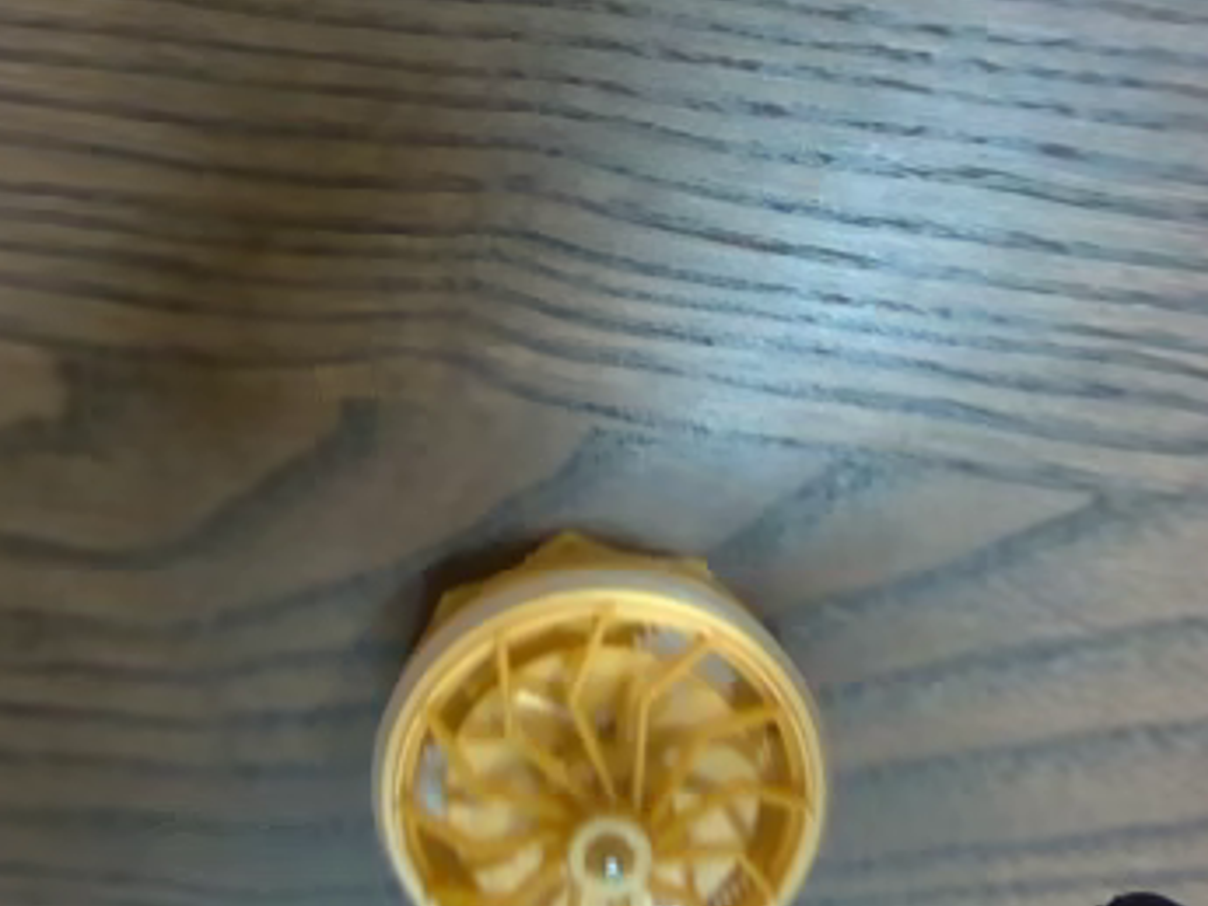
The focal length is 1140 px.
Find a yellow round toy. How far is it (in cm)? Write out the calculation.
Position in the image: (596, 750)
Endpoints: (401, 873), (793, 671)
Size in the image = sqrt((793 - 401)^2 + (873 - 671)^2) = 441 px
Physical size: about 5.0 cm
Depth = focal length * physical size / size in the image = 1140 * 5.0 / 441 = 12.9 cm
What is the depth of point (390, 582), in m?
0.147
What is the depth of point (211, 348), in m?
0.141
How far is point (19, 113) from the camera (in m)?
0.134
